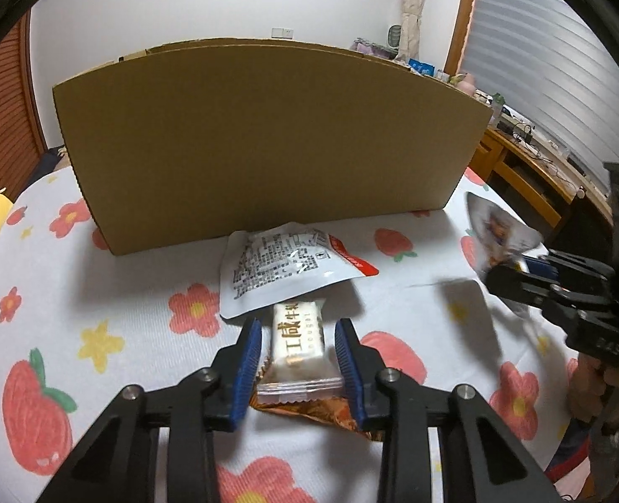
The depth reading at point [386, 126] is 142 millimeters.
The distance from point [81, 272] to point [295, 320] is 153 millimeters.
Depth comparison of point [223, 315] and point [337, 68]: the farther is point [223, 315].
